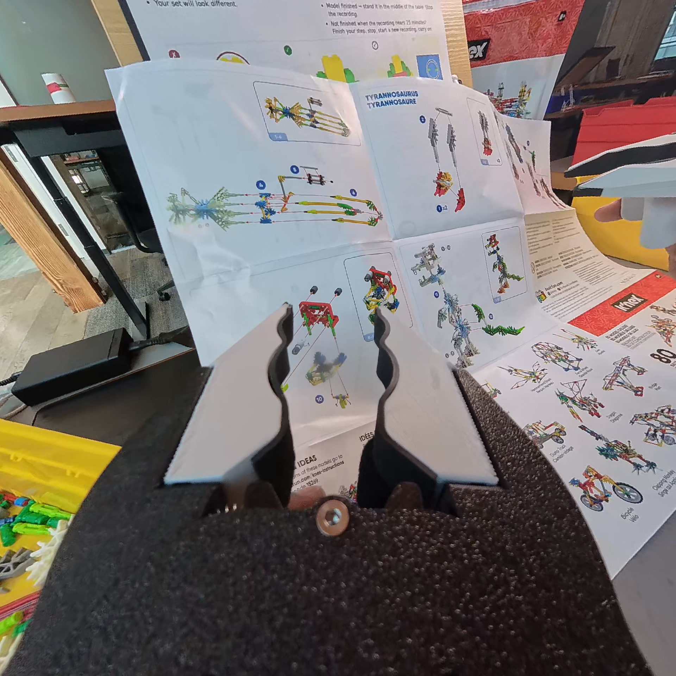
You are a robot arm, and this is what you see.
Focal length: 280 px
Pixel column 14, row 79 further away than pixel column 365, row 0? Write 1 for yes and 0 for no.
1
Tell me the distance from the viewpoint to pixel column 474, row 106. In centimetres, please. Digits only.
30.3
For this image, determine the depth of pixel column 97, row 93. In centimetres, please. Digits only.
247.5
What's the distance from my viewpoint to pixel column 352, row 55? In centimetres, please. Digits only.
25.0
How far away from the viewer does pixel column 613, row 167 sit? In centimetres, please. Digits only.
21.6
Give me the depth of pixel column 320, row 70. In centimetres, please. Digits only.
24.0
